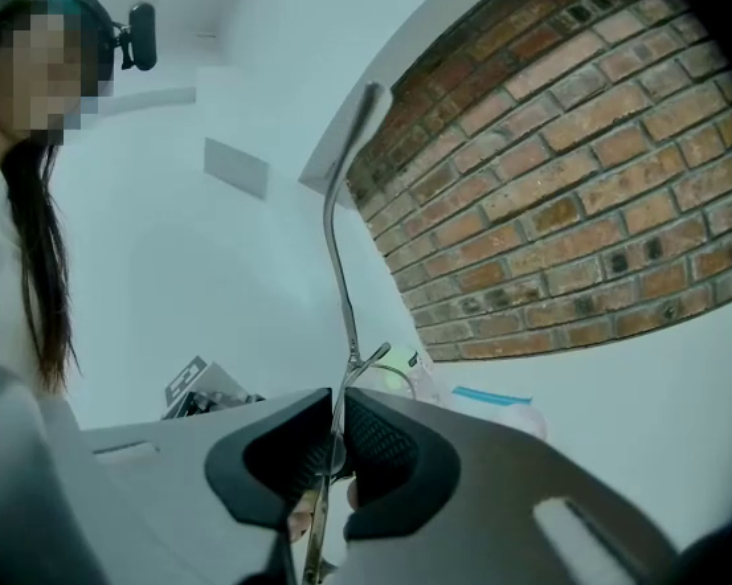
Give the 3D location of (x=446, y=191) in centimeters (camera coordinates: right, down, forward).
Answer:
(18.2, -22.3, 40.6)

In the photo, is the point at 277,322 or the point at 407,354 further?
the point at 277,322

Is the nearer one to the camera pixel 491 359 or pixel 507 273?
pixel 507 273

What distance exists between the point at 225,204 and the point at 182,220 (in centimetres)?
13.3

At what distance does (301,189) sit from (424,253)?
0.387 m

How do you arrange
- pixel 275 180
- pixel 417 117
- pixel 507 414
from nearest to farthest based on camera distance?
1. pixel 507 414
2. pixel 417 117
3. pixel 275 180

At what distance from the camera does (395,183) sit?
0.484 m

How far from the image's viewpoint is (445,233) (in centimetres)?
44.4

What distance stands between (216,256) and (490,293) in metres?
0.670

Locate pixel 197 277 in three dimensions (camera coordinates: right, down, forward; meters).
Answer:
(-0.417, -0.039, 0.396)

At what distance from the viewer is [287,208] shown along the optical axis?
1.700ft

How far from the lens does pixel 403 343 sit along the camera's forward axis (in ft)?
1.877

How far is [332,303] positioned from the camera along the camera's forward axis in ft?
1.695

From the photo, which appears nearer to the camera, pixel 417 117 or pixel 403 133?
pixel 417 117

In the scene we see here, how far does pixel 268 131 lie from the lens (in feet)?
1.449

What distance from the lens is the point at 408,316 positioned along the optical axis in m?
0.603

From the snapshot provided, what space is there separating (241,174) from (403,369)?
670 mm

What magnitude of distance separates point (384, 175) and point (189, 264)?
56.2 centimetres

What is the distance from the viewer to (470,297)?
0.450 metres

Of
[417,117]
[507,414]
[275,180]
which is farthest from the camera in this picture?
[275,180]

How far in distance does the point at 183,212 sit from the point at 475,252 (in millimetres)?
757

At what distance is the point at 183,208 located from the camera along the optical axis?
0.402 metres

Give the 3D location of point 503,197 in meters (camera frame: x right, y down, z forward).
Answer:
(0.272, -0.182, 0.334)
